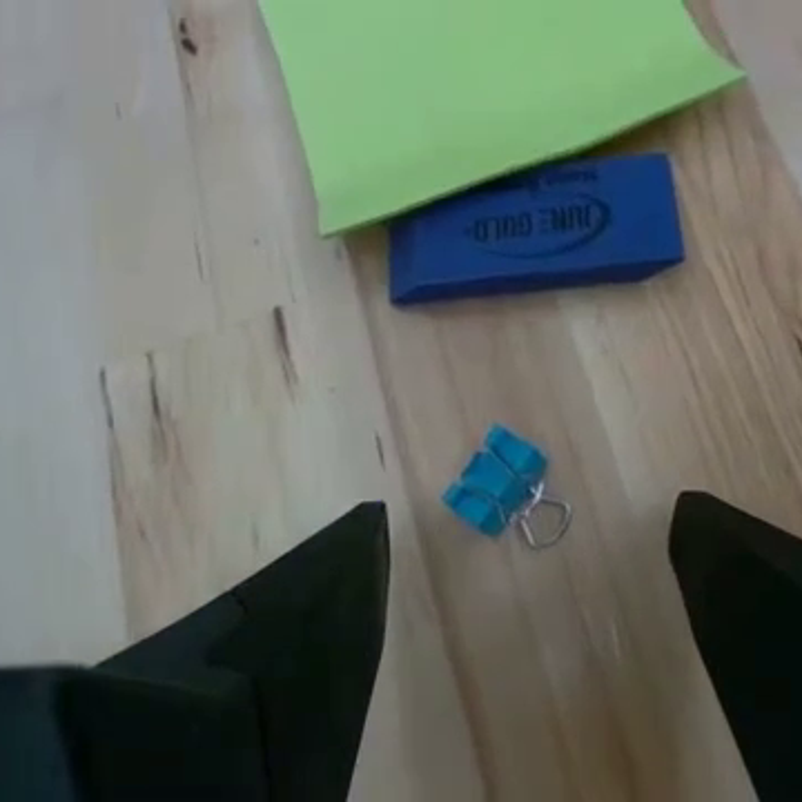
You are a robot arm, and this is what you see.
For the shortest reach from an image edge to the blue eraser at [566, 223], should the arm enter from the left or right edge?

right

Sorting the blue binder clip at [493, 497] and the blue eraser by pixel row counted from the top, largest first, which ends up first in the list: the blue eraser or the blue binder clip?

the blue binder clip

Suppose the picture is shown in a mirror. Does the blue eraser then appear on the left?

yes

